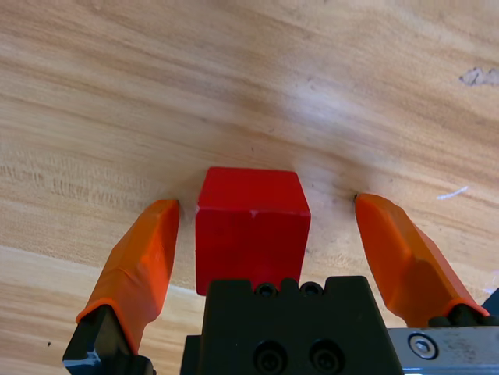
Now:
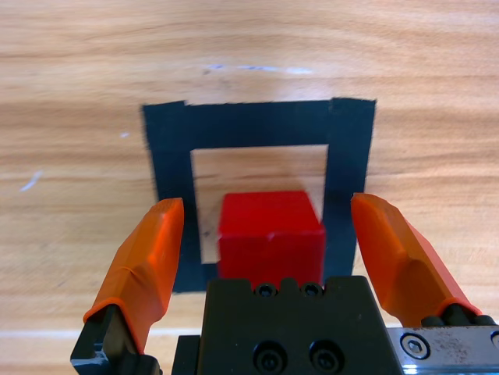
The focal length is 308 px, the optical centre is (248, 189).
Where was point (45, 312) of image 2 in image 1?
hidden
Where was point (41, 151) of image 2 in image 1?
[486, 172]
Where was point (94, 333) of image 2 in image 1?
on the gripper
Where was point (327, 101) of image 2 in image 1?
out of view
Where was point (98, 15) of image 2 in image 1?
out of view
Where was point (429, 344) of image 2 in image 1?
on the gripper
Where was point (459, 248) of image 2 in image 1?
out of view
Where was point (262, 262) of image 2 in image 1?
moved
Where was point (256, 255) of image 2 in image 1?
moved
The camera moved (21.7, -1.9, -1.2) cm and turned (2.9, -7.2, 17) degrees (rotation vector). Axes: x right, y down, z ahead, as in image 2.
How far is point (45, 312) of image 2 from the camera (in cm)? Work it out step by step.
Match in image 1: hidden, so can't triangulate
Depth by eye ≈ 17.7 cm
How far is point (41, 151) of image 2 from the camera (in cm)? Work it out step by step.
Match in image 1: (486, 172)
Lens distortion: small
Without the rotation = (486, 172) rotated by (-2.9, 7.2, -17) degrees = (537, 104)
Parallax in x = 537 − 41 = 496 px
Pixels from centre = 537 − 248 = 289 px
Depth = (focal length × move right − pixels from centre × move ahead) ÷ parallax = (308 × 21.7 − 289 × (-1.2)) ÷ 496 = (6683.6 − (-346.8)) ÷ 496 = 7030.4 ÷ 496 = 14.2 cm
